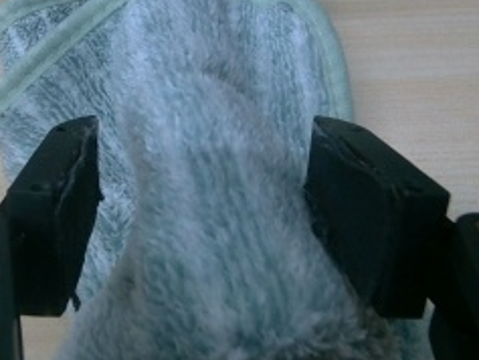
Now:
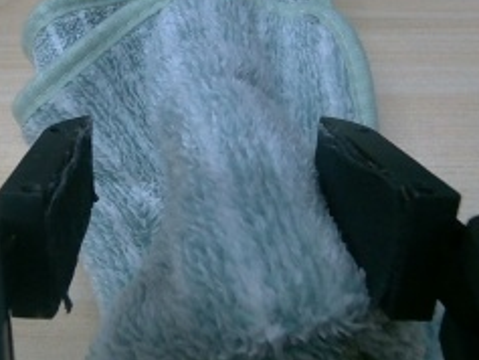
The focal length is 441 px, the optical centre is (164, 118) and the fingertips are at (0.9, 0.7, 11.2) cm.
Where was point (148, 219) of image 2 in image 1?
[120, 222]
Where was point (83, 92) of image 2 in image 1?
[46, 94]
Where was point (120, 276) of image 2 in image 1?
[88, 283]
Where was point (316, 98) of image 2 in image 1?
[290, 90]
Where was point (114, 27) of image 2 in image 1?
[77, 24]
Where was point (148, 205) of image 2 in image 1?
[120, 207]
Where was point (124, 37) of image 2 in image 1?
[89, 33]
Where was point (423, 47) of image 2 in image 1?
[400, 30]
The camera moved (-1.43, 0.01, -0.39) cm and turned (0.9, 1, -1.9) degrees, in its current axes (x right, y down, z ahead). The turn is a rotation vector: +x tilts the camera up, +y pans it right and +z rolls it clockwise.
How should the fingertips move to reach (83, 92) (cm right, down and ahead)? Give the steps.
In image 1: (46, 94)
Lens distortion: small
Without the rotation = (46, 94) rotated by (-0.9, -1, 1.9) degrees = (39, 97)
Parallax in x = 39 - 83 = -44 px
Pixels from centre = 39 - 164 = -125 px
Depth = (focal length * move right - pixels from centre * move ahead) / parallax = (441 * (-1.43) - (-125) * (-0.39)) / (-44) = (-630.63 - 48.75) / (-44) = -679.38 / (-44) = 15.4 cm
Right of the camera = (x - centre x) * depth / focal length = (83 - 164) * 15.4 / 441 = -2.8 cm
Down from the camera = (y - centre y) * depth / focal length = (92 - 118) * 15.4 / 441 = -0.9 cm
From the fingertips = (right, down, depth) - fingertips = (-2.8, -0.9, 15.4) - (0.9, 0.7, 11.2) = (-3.7, -1.6, 4.2) cm
If I closed now, would that point be between the fingertips? no
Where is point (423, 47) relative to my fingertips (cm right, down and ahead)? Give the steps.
In image 1: (400, 30)
Lens distortion: small
Without the rotation = (400, 30) rotated by (-0.9, -1, 1.9) degrees = (392, 46)
Parallax in x = 392 - 423 = -31 px
Pixels from centre = 392 - 164 = 228 px
Depth = (focal length * move right - pixels from centre * move ahead) / parallax = (441 * (-1.43) - 228 * (-0.39)) / (-31) = (-630.63 - (-88.92)) / (-31) = -541.71 / (-31) = 17.5 cm
Right of the camera = (x - centre x) * depth / focal length = (423 - 164) * 17.5 / 441 = 10.3 cm
Down from the camera = (y - centre y) * depth / focal length = (47 - 118) * 17.5 / 441 = -2.8 cm
From the fingertips = (right, down, depth) - fingertips = (10.3, -2.8, 17.5) - (0.9, 0.7, 11.2) = (9.4, -3.5, 6.3) cm
If I closed now, would that point be between the fingertips? no
